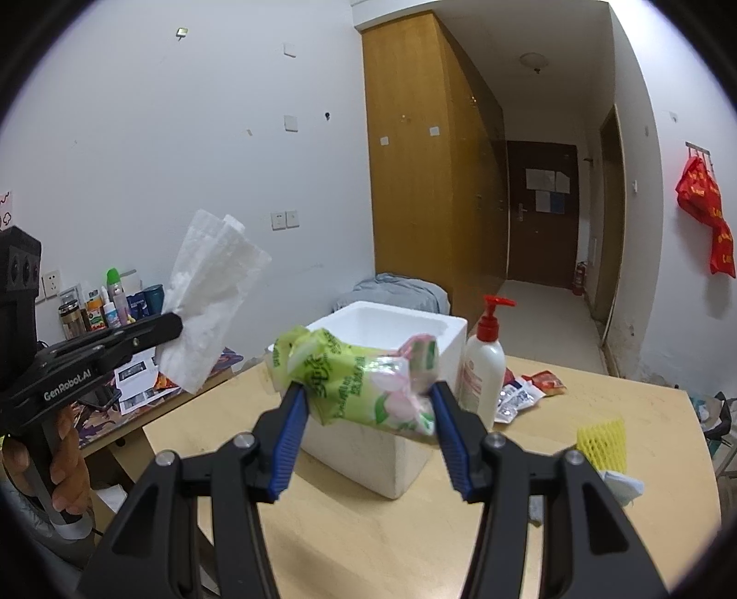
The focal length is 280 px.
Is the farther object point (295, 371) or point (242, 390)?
point (242, 390)

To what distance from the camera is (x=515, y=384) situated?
42.7cm

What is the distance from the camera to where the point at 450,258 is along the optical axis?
5.519 ft

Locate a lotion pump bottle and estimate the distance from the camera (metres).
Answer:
[484, 369], 0.312 metres

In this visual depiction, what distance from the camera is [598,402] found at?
14.15 inches

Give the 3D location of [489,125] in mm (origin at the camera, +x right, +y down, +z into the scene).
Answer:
(1254, -1964, 2260)

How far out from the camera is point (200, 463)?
2.63 inches

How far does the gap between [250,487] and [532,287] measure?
13.339ft

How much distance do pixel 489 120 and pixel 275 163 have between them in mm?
2391

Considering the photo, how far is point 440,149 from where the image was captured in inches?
57.41

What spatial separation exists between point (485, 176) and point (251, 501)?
2730 millimetres

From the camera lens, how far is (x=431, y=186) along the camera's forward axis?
1585mm

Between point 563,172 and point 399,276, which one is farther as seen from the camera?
point 563,172

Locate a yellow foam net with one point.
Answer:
(601, 440)

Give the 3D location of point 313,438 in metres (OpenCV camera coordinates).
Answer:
(-0.068, 0.153, 0.316)

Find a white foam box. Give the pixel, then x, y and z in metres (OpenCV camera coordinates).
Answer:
(427, 324), at (0.074, 0.014, 0.359)

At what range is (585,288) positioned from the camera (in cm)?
293.2

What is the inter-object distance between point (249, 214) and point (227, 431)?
1044 millimetres

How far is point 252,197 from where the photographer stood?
44.74 inches

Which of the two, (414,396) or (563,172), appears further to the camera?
(563,172)

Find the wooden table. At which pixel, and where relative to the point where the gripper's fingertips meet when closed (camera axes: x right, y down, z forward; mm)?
(369,530), offset (-1, 195, 107)
